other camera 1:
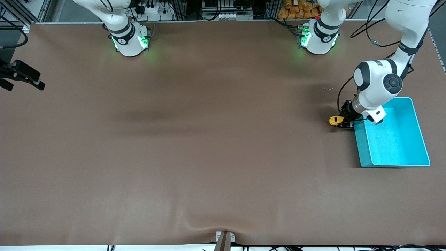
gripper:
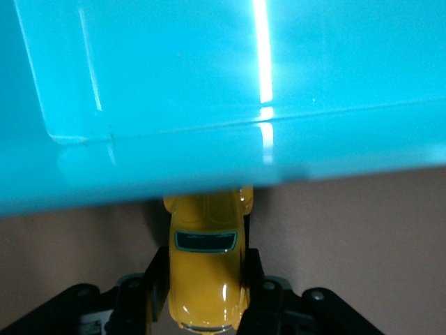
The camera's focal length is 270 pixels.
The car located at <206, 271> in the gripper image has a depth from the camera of 0.123 m.
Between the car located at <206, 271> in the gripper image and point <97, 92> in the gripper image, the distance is 0.114 m.
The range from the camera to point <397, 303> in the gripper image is 0.181 m.
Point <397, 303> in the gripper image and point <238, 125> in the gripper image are 0.161 m apart.
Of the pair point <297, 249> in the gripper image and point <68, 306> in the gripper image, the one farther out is point <297, 249> in the gripper image.
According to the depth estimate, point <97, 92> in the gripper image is 0.152 m from the camera.
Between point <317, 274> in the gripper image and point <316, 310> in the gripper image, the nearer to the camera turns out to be point <316, 310> in the gripper image.
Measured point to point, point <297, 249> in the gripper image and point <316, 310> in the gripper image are 0.073 m apart.
